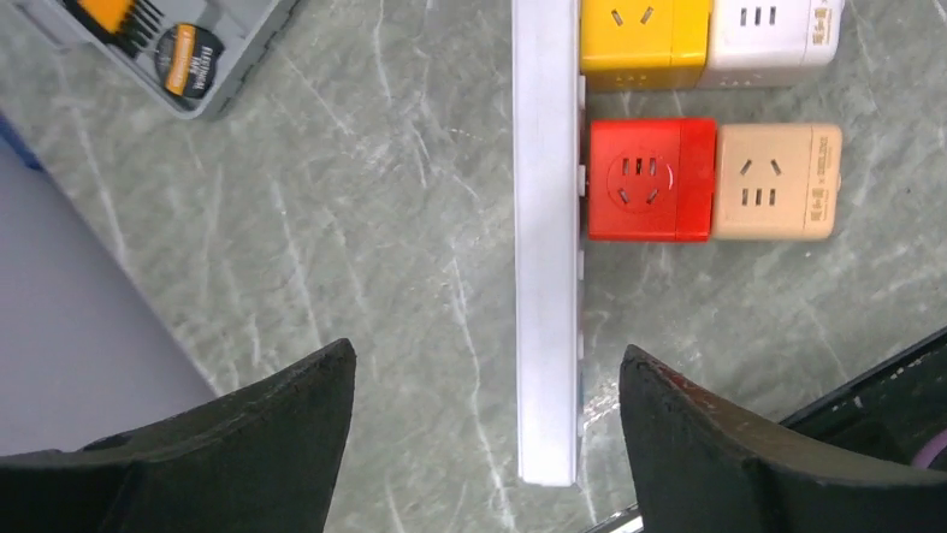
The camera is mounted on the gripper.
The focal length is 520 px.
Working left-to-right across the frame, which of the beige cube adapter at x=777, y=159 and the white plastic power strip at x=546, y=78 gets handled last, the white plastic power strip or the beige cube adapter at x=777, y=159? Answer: The beige cube adapter
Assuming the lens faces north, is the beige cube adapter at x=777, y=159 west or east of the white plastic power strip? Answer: East
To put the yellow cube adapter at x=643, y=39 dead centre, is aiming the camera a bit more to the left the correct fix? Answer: No
